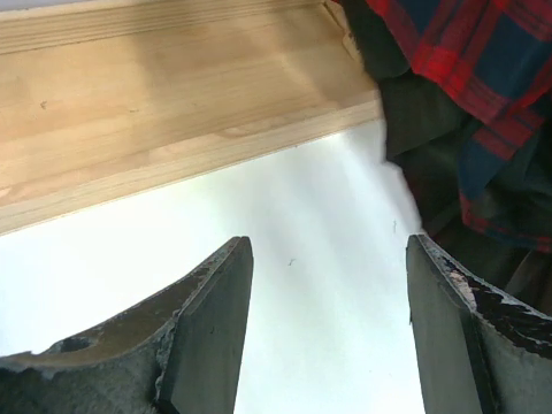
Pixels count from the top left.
Question: The white table located at [323, 193] is how far from the camera?
[A] 31.2cm
[B] 211.8cm
[C] 111.8cm
[D] 59.0cm
Answer: D

Question: From where this photo was taken, how far away is pixel [369, 150]?
[A] 136.9cm
[B] 294.9cm
[C] 63.6cm
Answer: C

Question: Please determine how far apart pixel [136, 213] and the white table located at [323, 193] are.
[A] 11.1cm
[B] 5.9cm
[C] 20.9cm
Answer: C

